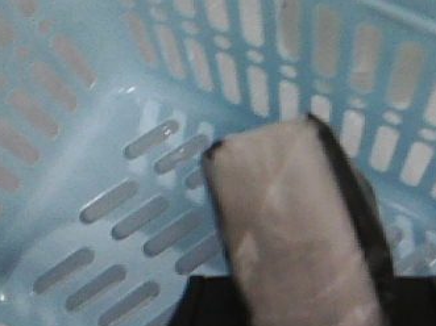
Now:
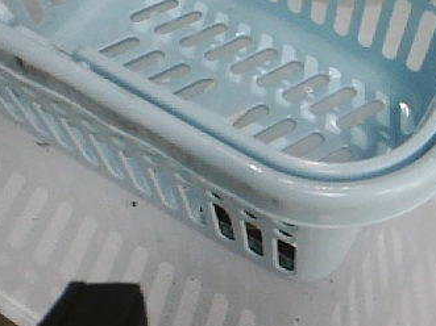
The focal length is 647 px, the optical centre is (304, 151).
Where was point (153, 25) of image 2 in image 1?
[152, 161]
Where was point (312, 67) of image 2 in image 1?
hidden
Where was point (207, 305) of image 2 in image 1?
out of view
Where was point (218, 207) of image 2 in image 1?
out of view
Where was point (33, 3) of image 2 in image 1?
[2, 177]
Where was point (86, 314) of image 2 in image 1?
on the gripper
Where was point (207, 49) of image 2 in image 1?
hidden
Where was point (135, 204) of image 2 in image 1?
out of view
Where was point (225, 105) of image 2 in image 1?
hidden
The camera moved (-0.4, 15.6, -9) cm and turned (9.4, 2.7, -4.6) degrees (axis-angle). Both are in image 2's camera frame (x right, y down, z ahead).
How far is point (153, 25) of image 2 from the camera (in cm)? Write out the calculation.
In image 1: (152, 161)
Lens distortion: small
Without the rotation = (152, 161) rotated by (-9.4, -2.7, 4.6) degrees = (112, 255)
Shift in y = 255 - 25 = 230 px
Pixels from centre = 255 - 151 = 104 px
Depth = (focal length × move down - pixels from centre × move ahead) / shift = (647 × 15.6 - 104 × (-9)) / 230 = (10093.2 - (-936)) / 230 = 11029.2 / 230 = 48.0 cm
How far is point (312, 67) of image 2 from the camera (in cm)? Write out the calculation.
In image 1: hidden, so can't triangulate
Depth by eye ≈ 46.6 cm
